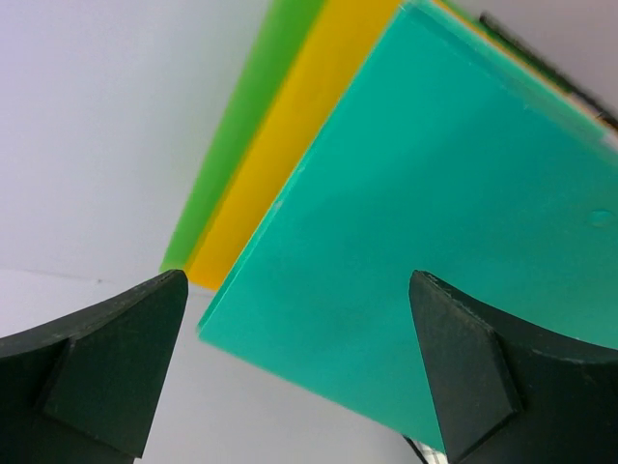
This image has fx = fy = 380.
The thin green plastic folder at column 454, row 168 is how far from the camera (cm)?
14.7

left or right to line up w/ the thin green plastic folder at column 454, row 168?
right

